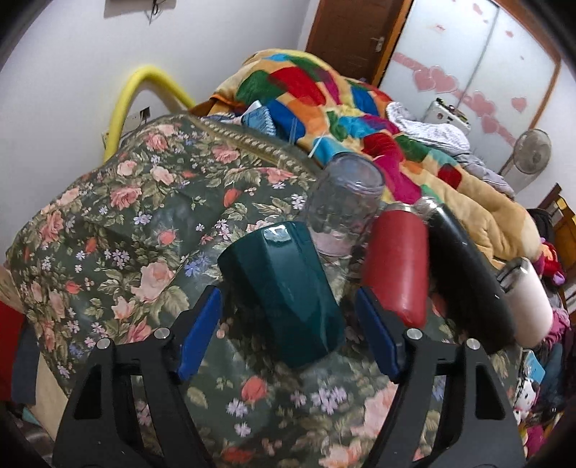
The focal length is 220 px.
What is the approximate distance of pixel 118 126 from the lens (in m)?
0.699

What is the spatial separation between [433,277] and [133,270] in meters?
0.348

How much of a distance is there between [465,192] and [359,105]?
49.1cm

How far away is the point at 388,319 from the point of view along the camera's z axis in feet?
0.263

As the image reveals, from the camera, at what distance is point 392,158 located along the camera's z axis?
46.9cm

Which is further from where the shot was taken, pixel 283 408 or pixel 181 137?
pixel 181 137

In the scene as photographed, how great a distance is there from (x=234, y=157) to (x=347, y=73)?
2413mm

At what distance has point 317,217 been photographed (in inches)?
7.95

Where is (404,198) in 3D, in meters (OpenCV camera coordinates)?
(0.253, -0.073, 0.430)

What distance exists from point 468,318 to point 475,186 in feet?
1.765

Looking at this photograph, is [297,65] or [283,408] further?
[297,65]

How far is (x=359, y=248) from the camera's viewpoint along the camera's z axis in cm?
23.0

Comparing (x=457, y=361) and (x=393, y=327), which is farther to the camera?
(x=393, y=327)

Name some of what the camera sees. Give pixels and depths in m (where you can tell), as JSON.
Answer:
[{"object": "floral quilt", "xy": [126, 216], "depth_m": 0.221}, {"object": "red bottle", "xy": [396, 263], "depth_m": 0.154}, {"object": "clear cup", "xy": [342, 209]}, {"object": "dark green faceted cup", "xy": [284, 288], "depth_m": 0.118}, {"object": "white flask", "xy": [533, 299]}, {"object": "black flask", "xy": [468, 281], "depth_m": 0.168}]

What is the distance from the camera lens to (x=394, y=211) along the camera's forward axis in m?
0.187

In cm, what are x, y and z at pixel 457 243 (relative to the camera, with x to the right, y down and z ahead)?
(17.6, 1.2, 18.0)

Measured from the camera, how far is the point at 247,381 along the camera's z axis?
0.451ft

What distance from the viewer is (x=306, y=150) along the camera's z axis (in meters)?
0.449
